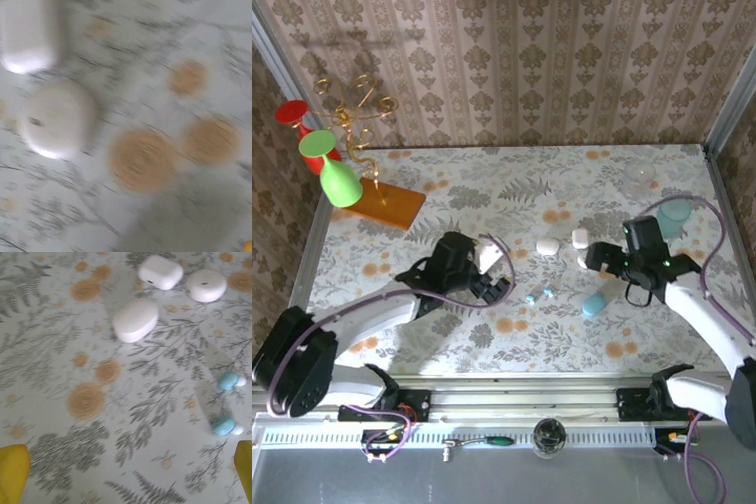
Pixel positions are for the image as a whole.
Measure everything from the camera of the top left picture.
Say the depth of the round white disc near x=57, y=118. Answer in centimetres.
18.9 centimeters
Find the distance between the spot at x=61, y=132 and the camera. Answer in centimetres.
18.8 centimeters
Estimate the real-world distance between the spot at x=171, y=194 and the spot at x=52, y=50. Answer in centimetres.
11.3 centimeters
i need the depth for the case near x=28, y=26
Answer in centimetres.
19.9 centimeters
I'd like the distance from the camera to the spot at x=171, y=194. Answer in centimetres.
19.4 centimeters
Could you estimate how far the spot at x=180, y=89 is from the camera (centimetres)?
20.1 centimeters
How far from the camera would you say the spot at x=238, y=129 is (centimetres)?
19.2 centimeters
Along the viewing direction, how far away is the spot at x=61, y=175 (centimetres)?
20.7 centimeters
